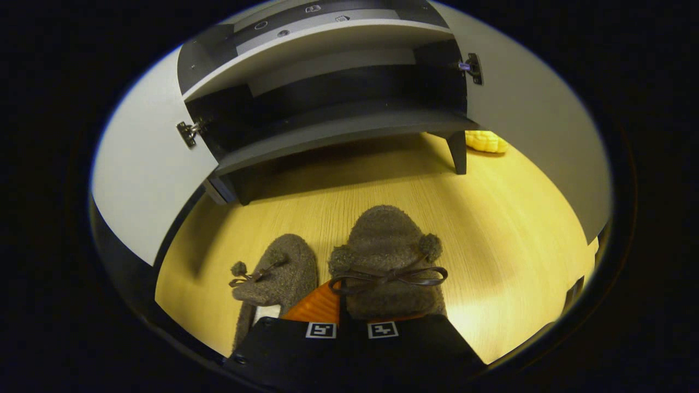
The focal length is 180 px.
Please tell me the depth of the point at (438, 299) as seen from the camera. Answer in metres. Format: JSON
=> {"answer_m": 0.087}
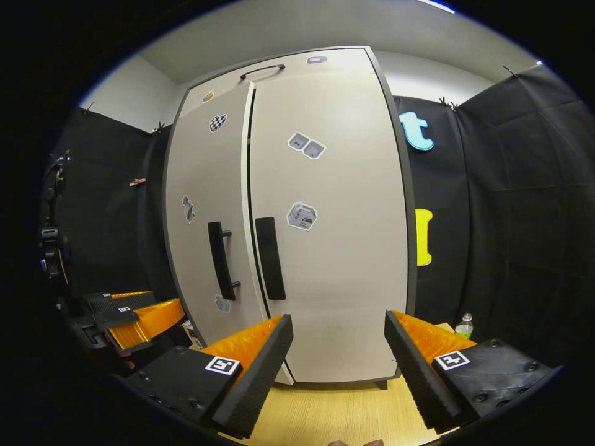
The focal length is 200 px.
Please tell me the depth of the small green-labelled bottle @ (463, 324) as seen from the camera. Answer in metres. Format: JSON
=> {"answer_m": 0.390}
